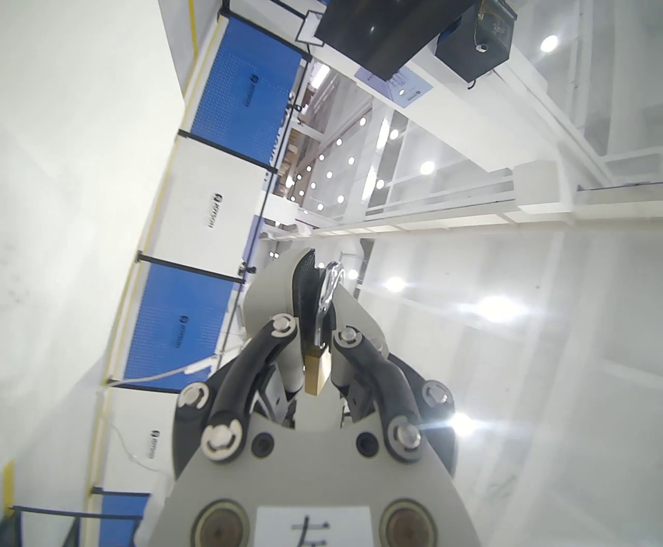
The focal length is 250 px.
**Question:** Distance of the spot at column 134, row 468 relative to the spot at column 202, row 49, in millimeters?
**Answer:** 5448 millimeters

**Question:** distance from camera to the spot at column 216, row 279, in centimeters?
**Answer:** 304.3 centimeters

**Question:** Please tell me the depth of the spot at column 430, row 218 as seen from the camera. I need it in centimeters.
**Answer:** 646.3 centimeters

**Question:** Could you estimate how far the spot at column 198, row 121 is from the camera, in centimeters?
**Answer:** 275.7 centimeters

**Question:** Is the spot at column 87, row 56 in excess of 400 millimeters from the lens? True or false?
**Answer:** false

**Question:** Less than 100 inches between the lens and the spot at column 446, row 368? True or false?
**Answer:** false

